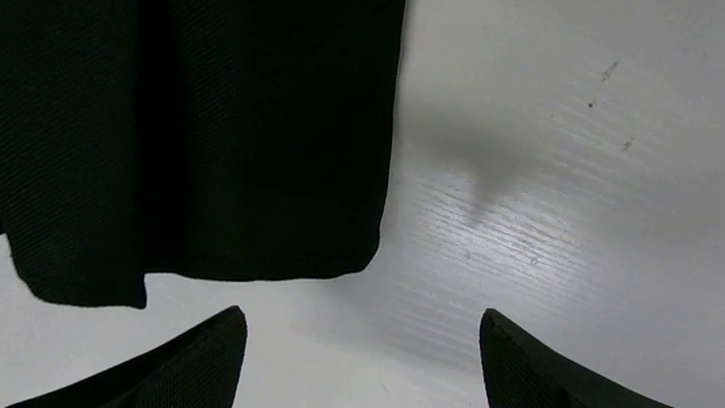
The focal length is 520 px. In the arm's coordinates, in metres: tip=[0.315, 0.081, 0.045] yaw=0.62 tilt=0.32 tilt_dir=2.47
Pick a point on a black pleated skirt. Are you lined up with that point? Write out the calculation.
Black pleated skirt: at (173, 105)
Going straight down, the gripper lands at: (372, 261)
Error right in the picture: about -0.052 m
Error up in the picture: about 0.057 m
Picture right, in the arm's axes = (cos(yaw), sin(yaw)) = (cos(0.62), sin(0.62)) = (0.814, 0.581)
Picture up, in the arm's axes = (-sin(yaw), cos(yaw)) = (-0.581, 0.814)
Move = error right * picture right + error up * picture up = -0.052 * (0.814, 0.581) + 0.057 * (-0.581, 0.814) = (-0.075, 0.016) m
New position = tip + move = (0.315, 0.081) + (-0.075, 0.016) = (0.240, 0.097) m
Distance to move = sqrt((-0.075)^2 + 0.016^2) = 0.077 m
Lined up (within 0.02 m)? 0.077 >= 0.02, so no
